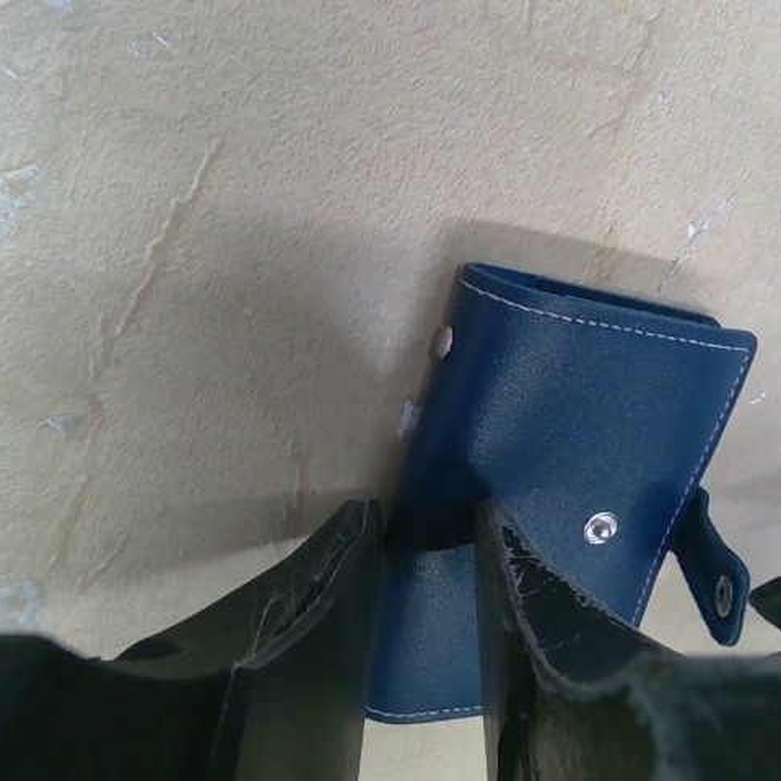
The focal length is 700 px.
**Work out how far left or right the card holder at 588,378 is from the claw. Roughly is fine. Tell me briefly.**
Approximately 3 cm to the right.

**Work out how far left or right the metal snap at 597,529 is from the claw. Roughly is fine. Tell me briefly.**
Approximately 4 cm to the right.

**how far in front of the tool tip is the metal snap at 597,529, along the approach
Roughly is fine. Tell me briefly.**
Something like 1 cm.

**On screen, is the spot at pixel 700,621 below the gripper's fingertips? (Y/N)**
Y.

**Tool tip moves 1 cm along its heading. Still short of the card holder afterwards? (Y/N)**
Y.

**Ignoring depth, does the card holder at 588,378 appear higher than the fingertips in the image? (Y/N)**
Y.

